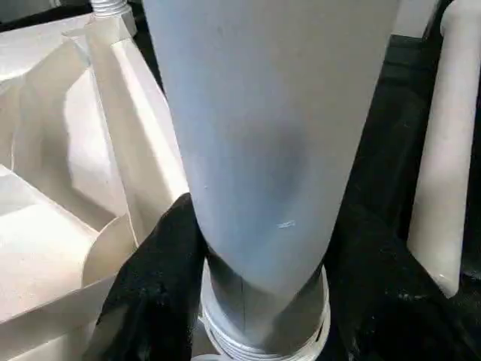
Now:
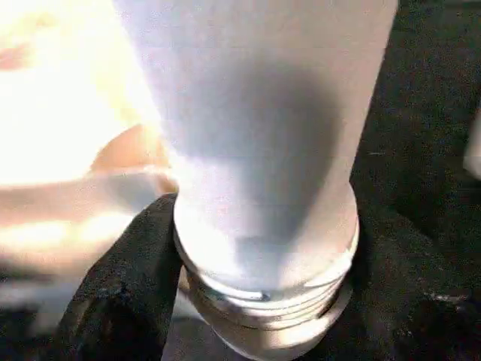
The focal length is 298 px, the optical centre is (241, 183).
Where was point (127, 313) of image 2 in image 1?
on the gripper
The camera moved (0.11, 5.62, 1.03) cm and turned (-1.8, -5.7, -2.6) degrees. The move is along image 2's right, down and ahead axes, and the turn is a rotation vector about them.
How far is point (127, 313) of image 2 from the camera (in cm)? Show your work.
Match in image 1: it moves with the camera, so can't triangulate
Estimated depth ≈ 6.1 cm
